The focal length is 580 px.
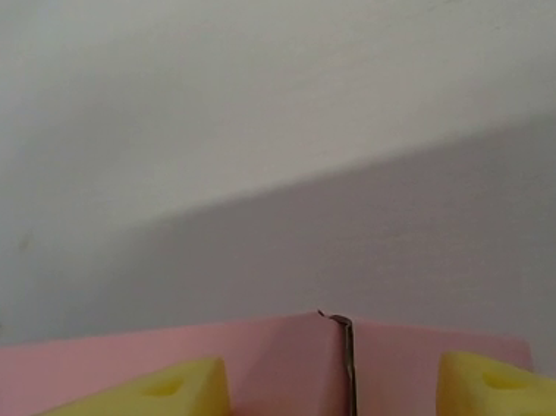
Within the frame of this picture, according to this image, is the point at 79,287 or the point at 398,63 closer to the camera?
the point at 398,63

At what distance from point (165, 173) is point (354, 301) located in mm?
127

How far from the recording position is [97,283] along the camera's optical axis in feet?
0.989

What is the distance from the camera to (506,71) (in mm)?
188

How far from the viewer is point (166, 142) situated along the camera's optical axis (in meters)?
0.293

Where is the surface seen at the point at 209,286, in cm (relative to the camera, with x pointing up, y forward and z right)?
(-3.3, 25.3, -2.9)

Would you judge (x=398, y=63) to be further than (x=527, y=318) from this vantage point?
Yes

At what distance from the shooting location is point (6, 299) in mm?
352

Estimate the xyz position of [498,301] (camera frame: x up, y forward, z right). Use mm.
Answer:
(-29, 176, 68)

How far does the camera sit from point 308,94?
9.52 inches

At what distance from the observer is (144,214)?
0.291m

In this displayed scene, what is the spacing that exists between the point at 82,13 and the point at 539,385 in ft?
1.229

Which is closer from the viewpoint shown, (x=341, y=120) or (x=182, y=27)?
(x=341, y=120)

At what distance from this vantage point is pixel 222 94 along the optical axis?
276 mm

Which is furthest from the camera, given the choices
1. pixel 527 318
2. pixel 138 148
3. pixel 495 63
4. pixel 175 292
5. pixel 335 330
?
pixel 138 148

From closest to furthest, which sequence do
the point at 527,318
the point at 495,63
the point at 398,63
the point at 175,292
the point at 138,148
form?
the point at 527,318, the point at 495,63, the point at 398,63, the point at 175,292, the point at 138,148

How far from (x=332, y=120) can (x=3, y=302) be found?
239 mm

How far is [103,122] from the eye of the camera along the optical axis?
0.333 meters

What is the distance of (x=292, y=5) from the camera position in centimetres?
25.9

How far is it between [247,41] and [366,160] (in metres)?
0.097

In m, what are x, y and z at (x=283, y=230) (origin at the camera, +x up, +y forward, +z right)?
(-0.009, 0.234, 0.003)

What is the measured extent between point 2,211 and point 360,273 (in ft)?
0.885

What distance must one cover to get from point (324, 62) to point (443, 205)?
0.280 feet
